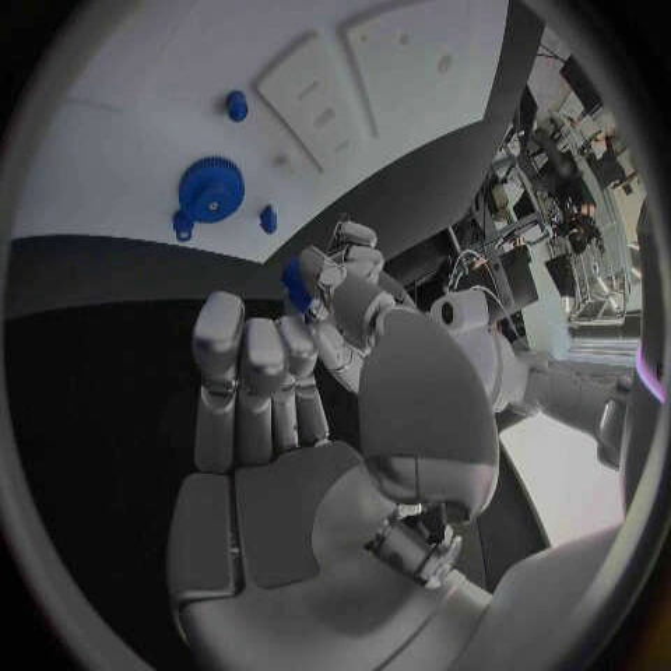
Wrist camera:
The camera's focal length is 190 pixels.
Does the camera see the spot at pixel (174, 201) at a greater distance than the spot at pixel (304, 179)?
Answer:
no
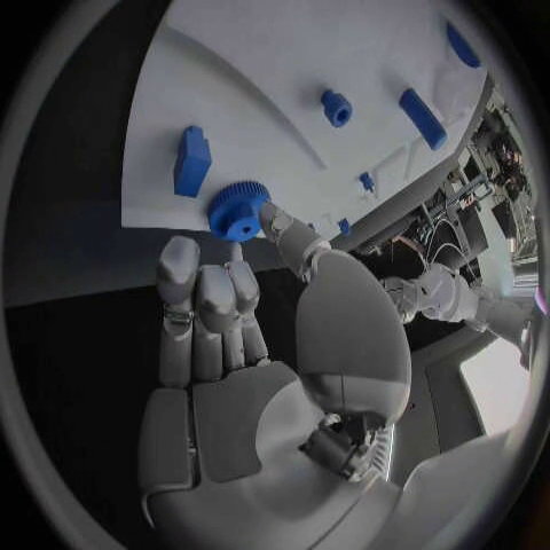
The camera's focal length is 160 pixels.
Does the camera see the small blue block at (190, 162) at a greater distance than the gear at (238, 212)?
Answer:
no
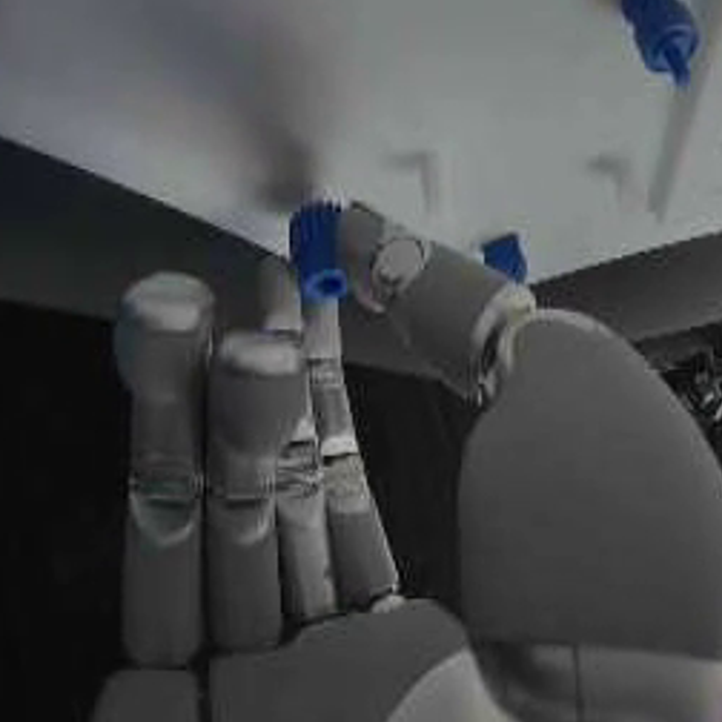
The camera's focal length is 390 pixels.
Does the camera see the spot at pixel (497, 81) at a greater distance than the spot at pixel (193, 30)?
Answer:
yes
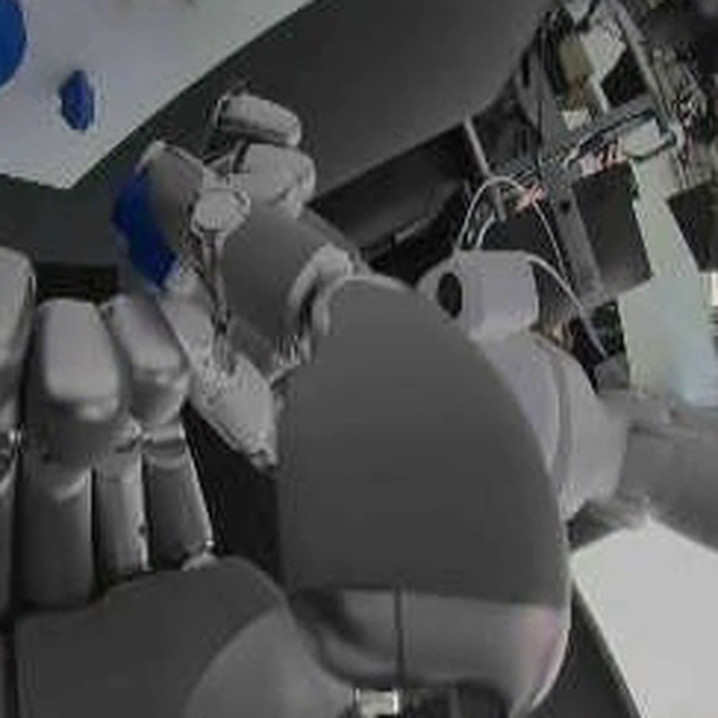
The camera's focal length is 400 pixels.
Does the camera see the spot at pixel (66, 89) at a greater distance than the spot at pixel (369, 92)?
Answer:
no
